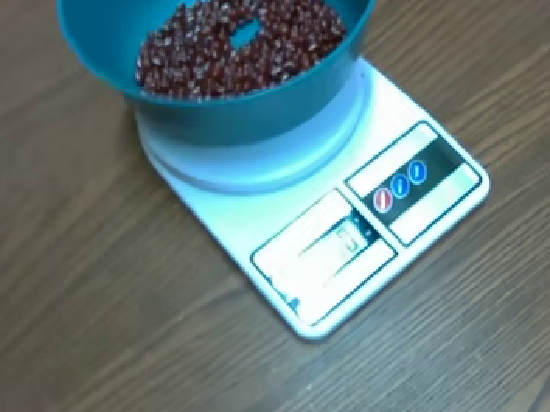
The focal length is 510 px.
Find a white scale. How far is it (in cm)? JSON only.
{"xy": [325, 204], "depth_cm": 30.2}
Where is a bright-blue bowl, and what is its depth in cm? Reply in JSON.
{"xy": [107, 17], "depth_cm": 28.9}
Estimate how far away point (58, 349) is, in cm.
29.8
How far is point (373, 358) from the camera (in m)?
0.29
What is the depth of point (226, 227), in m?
0.30
